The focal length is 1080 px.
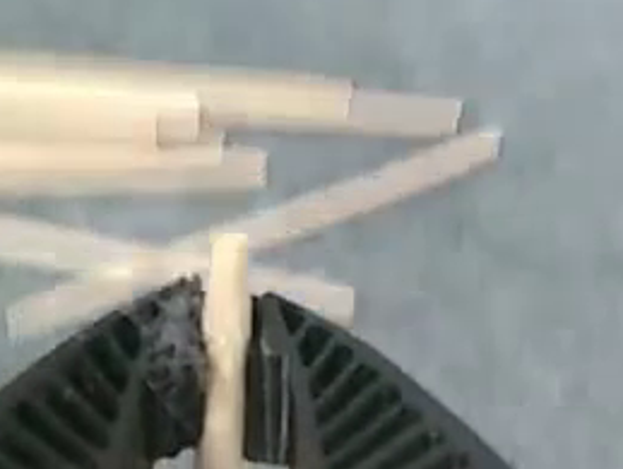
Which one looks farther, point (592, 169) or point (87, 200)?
point (592, 169)

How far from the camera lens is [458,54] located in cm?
42.8

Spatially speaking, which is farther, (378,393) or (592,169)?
(592,169)

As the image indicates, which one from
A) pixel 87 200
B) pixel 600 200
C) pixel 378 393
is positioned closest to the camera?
pixel 378 393

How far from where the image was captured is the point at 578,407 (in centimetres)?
37.3

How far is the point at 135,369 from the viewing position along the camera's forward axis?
11.8 centimetres

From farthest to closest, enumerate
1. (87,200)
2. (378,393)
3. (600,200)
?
1. (600,200)
2. (87,200)
3. (378,393)

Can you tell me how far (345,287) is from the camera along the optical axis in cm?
37.2

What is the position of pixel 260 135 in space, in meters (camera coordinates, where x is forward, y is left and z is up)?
(0.390, 0.018, 0.036)

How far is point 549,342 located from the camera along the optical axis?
1.249 ft

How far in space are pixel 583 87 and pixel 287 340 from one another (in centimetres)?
33.9

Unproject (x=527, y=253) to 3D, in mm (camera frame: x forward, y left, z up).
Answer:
(395, -78, -7)

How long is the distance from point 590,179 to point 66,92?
0.199 m

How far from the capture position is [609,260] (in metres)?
0.401

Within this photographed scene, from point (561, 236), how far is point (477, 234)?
0.033 meters

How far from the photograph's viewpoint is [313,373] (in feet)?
0.387

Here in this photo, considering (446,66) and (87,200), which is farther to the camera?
(446,66)

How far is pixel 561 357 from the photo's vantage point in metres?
0.379

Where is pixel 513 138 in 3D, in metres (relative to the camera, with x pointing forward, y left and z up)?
(0.416, -0.078, 0.037)

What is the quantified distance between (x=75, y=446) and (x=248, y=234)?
269mm

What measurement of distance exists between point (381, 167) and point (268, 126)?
0.044 meters

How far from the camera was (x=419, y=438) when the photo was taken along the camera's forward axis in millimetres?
106

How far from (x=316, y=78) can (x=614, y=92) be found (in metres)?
0.126
